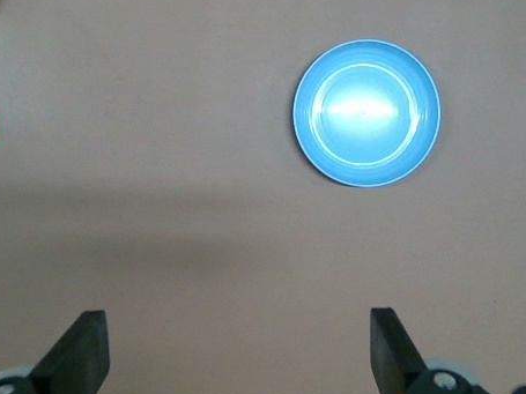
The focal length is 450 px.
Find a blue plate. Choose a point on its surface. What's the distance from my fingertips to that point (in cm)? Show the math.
Where the fingertips would meet: at (240, 314), depth: about 16.4 cm
Blue plate: at (365, 106), depth: about 61.4 cm
Forward = object depth - fingertip depth = 61.4 - 16.4 = 45.0 cm
Right of the fingertips: about 14.3 cm
Down from the fingertips: about -12.2 cm
Distance = sqrt(forward^2 + right^2 + down^2) = sqrt(45.0^2 + 14.3^2 + (-12.2)^2) = 48.8 cm
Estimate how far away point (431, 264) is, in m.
0.625
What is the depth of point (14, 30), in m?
0.615
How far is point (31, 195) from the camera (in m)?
0.621
